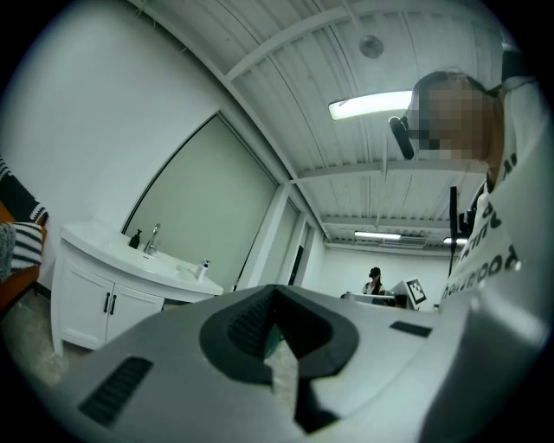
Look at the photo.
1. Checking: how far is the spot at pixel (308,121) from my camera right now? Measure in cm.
About 144.7 centimeters.
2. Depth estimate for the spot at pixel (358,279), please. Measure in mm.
The camera is 3511 millimeters from the spot at pixel (358,279).
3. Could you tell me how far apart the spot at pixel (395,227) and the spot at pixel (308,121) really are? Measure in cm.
approx 293.7 centimeters
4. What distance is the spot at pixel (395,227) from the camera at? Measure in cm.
The spot at pixel (395,227) sits about 243.3 centimeters away.
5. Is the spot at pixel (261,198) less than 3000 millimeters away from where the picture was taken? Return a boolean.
True
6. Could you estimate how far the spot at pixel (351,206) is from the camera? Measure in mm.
2726 millimeters.
